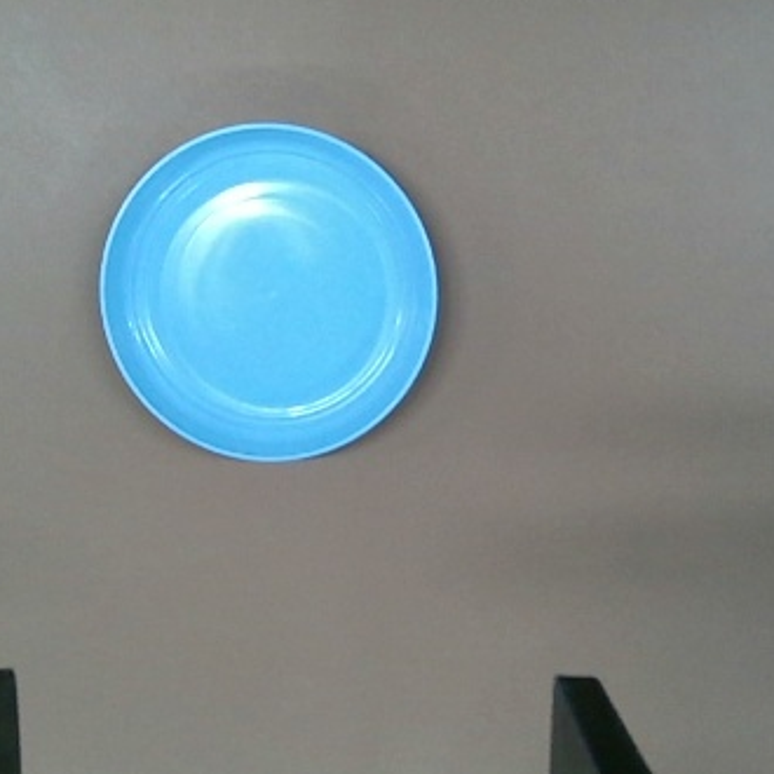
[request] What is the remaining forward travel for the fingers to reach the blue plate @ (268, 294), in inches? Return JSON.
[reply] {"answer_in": 15}
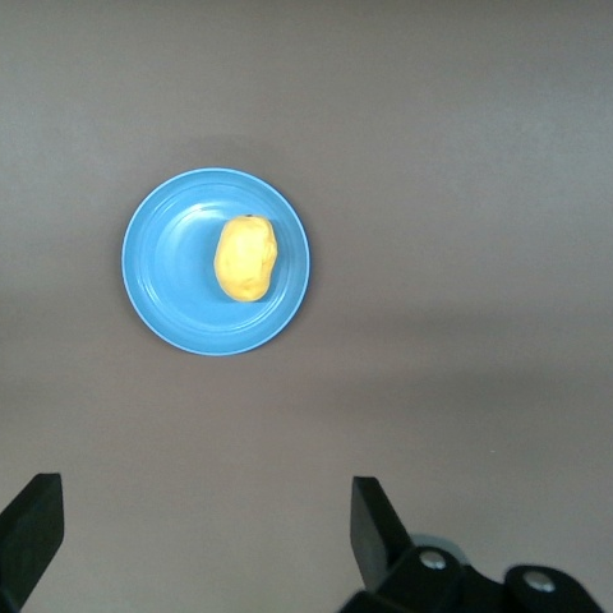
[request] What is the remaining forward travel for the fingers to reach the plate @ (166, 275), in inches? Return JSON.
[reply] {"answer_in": 15}
